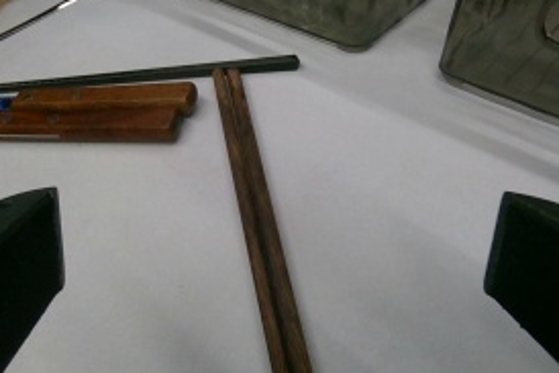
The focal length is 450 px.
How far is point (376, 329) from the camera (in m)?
0.135
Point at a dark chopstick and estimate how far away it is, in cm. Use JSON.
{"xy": [278, 308], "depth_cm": 14.3}
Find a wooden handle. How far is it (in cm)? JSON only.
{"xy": [137, 123], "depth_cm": 20.3}
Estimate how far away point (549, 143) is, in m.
0.174
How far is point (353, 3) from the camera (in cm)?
21.4
